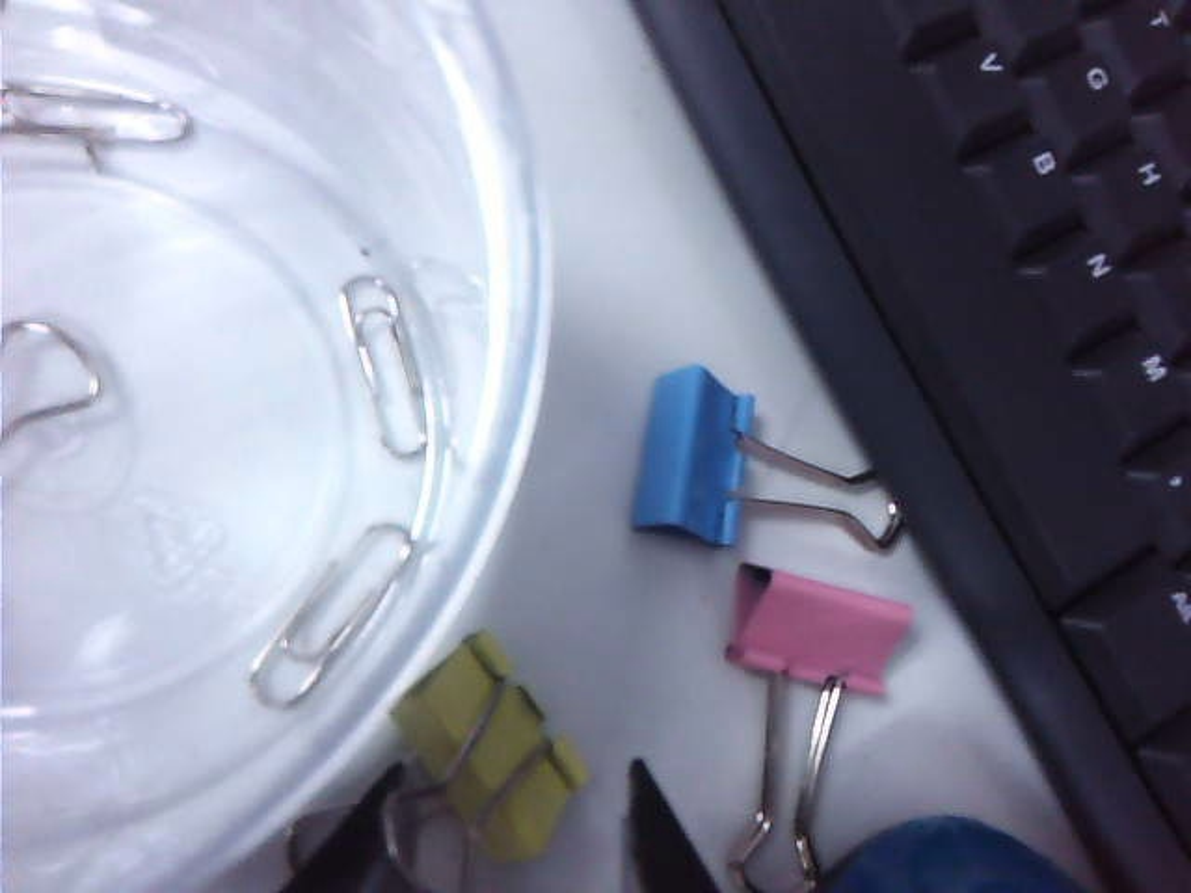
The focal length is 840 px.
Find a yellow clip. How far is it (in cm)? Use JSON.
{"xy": [488, 746], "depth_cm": 11.1}
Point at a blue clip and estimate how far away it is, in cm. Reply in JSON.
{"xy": [693, 477], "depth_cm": 12.8}
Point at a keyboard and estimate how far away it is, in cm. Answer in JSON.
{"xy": [1005, 279], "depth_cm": 13.8}
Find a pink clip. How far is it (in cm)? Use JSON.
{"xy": [819, 635], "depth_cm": 13.2}
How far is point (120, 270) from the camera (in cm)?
11.5
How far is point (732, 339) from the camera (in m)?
0.145
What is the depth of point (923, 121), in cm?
13.9
